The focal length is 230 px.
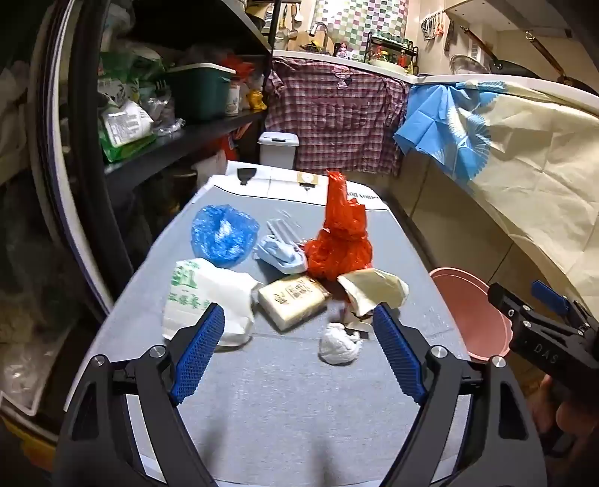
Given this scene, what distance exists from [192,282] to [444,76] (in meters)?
1.156

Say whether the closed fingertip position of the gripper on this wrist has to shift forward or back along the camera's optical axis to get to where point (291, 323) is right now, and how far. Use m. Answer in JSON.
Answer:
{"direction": "forward", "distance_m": 0.115}

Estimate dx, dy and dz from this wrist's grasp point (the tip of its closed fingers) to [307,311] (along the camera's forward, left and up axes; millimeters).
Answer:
(127, -9, -43)

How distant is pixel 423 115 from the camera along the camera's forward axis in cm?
79.1

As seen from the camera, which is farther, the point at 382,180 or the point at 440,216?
the point at 382,180

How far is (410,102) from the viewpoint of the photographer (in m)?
0.971

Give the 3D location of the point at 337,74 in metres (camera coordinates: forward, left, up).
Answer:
(0.977, -0.200, 0.905)

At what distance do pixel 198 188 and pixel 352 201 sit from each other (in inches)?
20.26

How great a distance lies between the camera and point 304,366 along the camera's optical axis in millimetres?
214

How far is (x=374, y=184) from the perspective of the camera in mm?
1368

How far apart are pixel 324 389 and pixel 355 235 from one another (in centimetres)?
18.2

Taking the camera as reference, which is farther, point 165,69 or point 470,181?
point 470,181

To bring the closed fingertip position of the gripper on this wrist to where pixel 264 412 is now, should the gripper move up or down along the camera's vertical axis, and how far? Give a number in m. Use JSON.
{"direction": "down", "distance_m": 0.119}

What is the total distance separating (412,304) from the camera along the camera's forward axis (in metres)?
0.296

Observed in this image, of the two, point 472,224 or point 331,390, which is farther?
point 472,224

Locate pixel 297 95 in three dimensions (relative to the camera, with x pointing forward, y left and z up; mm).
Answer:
(1056, 16, 795)

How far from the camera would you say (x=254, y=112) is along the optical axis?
910 mm

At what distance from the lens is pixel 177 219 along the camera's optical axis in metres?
0.368

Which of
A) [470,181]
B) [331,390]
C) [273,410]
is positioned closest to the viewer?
[273,410]

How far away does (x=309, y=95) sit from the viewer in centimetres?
105.5

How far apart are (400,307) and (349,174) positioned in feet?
3.852

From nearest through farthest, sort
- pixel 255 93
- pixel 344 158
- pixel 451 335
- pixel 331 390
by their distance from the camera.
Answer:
1. pixel 331 390
2. pixel 451 335
3. pixel 255 93
4. pixel 344 158

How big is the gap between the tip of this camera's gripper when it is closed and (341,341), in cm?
11.3

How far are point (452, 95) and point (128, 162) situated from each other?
1.057 m

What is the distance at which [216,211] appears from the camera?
36.6 cm

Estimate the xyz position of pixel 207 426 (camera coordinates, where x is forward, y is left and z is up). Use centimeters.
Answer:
(14.3, 8.2, -16.1)

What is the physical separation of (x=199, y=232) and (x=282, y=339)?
20.5cm
